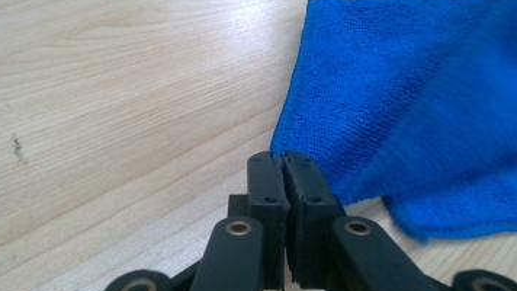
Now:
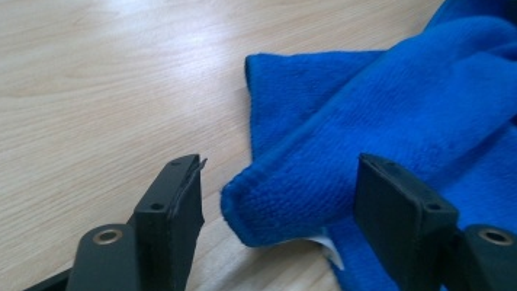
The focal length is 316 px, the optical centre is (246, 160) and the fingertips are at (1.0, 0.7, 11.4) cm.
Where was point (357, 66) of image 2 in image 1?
[427, 12]
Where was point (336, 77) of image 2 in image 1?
[397, 20]
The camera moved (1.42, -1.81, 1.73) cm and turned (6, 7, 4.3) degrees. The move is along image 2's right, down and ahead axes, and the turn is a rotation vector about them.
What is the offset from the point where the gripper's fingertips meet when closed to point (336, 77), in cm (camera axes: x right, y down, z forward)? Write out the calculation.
In image 1: (397, 20)
Lens distortion: too large to triangulate
Estimated depth ≈ 17.1 cm
Right of the camera = (x − centre x) × depth / focal length = (336 − 246) × 17.1 / 316 = 4.9 cm
Down from the camera = (y − centre y) × depth / focal length = (77 − 160) × 17.1 / 316 = -4.5 cm
Offset = (right, down, depth) − fingertips = (4.9, -4.5, 17.1) − (1.0, 0.7, 11.4) = (3.9, -5.2, 5.7) cm
Between the fingers? no
